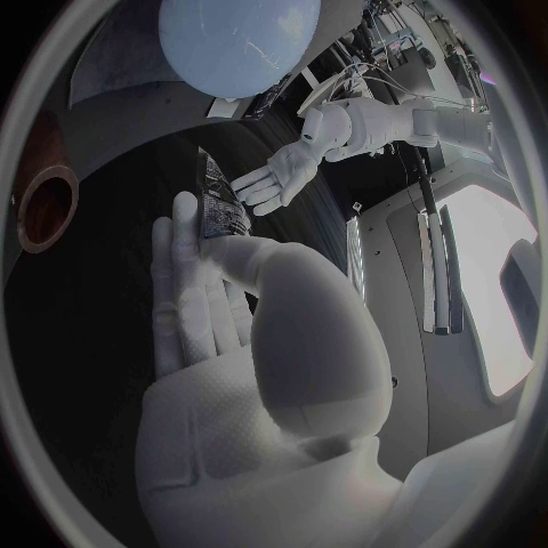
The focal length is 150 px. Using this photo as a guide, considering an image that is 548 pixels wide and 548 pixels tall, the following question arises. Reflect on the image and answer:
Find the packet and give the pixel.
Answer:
(218, 206)

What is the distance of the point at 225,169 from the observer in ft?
2.49

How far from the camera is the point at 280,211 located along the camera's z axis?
1.05 metres
